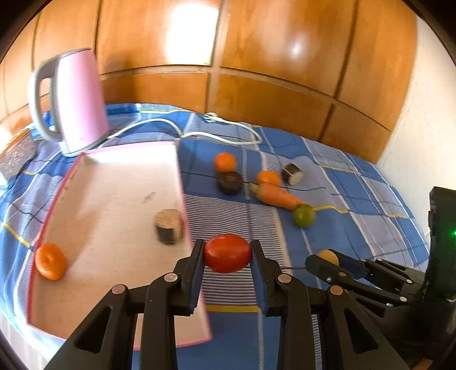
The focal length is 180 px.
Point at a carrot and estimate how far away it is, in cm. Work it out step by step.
Pixel: (271, 194)
Opposite edges: (273, 205), (279, 187)
Apparent span = sqrt((279 - 273)^2 + (205 - 187)^2) = 19 px
True span ≈ 2.8 cm
Depth = focal length * true span / apparent span = 180 * 2.8 / 19 = 26.5 cm
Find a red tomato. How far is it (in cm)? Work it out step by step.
Pixel: (227, 252)
Opposite edges: (204, 253), (251, 253)
Apparent span = 251 - 204 = 47 px
True span ≈ 2.9 cm
Depth = focal length * true span / apparent span = 180 * 2.9 / 47 = 11.1 cm
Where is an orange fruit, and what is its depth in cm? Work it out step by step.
Pixel: (225, 161)
Opposite edges: (214, 162), (236, 162)
Apparent span = 236 - 214 = 22 px
True span ≈ 3.5 cm
Depth = focal length * true span / apparent span = 180 * 3.5 / 22 = 28.6 cm
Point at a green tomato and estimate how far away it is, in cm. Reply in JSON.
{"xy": [304, 213], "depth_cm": 22.2}
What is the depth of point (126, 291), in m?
0.065
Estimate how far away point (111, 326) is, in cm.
4.2
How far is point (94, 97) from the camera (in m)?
0.246
